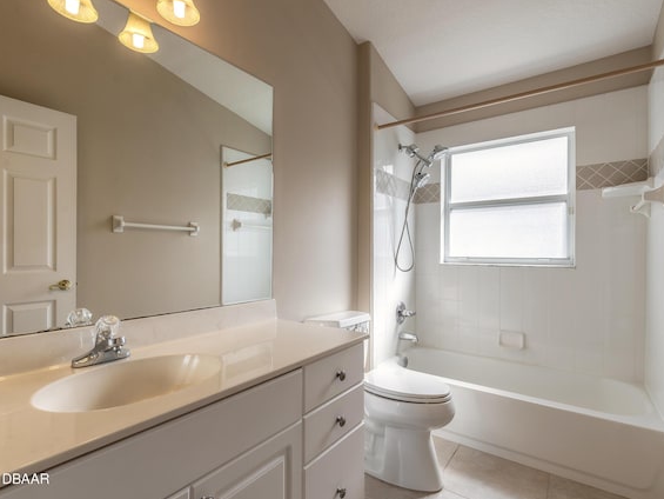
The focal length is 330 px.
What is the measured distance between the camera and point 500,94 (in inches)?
101

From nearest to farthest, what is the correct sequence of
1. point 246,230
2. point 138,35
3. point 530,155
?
point 138,35, point 246,230, point 530,155

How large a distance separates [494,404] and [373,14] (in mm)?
2354

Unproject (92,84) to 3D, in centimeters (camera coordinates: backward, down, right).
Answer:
(-100, -49, -72)

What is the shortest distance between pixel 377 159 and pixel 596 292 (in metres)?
1.70

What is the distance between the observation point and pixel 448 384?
2.05m

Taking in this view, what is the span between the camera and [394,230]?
2532 mm

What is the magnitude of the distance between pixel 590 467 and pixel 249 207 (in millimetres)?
2110

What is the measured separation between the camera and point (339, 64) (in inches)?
79.8

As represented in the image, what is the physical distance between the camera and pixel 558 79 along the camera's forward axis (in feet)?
7.80

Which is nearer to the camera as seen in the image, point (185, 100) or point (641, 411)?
point (185, 100)

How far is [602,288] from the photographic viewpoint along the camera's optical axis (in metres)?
2.20

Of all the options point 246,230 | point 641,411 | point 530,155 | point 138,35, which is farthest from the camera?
point 530,155

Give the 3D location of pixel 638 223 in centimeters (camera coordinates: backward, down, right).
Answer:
(-210, -17, 193)

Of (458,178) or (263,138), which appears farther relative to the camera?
(458,178)

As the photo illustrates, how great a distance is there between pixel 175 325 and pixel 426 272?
216 cm

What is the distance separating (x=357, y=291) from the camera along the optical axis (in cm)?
222

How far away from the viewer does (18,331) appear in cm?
85

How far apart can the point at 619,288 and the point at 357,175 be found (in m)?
1.84

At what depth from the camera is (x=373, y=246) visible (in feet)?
7.22

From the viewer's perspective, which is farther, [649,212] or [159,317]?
[649,212]

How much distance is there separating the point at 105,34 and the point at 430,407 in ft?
6.34

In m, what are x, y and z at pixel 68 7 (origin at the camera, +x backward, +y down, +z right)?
(-0.94, -0.68, -0.74)
